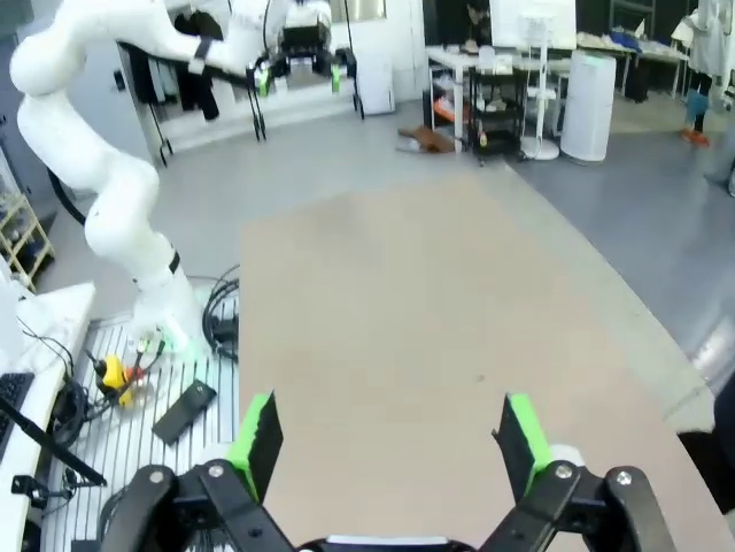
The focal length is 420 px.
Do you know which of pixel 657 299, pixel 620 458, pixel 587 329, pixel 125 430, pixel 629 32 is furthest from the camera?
pixel 629 32

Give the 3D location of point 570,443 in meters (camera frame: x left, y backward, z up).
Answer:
(-0.270, -0.477, -0.210)

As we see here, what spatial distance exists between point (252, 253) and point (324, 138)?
294.4 centimetres

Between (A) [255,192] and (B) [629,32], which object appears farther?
(B) [629,32]

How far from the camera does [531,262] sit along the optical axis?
0.751m

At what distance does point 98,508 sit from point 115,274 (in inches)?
87.16

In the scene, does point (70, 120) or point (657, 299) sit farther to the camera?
point (657, 299)

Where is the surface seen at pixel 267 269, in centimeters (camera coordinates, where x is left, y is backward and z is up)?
(20.6, -81.7, 3.3)

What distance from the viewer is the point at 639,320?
166.5 cm

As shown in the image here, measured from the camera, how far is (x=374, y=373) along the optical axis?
60.3cm

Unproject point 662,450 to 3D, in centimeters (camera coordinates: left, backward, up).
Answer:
(-40.8, -43.5, -22.8)

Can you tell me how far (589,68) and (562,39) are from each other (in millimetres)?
335

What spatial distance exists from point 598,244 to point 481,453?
2043mm

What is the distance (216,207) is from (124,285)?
2.916ft

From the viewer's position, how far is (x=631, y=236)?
6.968 ft

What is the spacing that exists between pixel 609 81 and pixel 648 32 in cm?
266.0

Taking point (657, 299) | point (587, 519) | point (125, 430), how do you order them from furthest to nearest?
point (657, 299) > point (125, 430) > point (587, 519)

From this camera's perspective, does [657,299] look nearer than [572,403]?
No

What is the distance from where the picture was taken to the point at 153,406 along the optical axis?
76.0 centimetres

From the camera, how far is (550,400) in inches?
20.86

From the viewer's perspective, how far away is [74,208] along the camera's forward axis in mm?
689

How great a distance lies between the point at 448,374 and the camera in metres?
0.586

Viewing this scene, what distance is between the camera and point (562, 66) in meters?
2.649
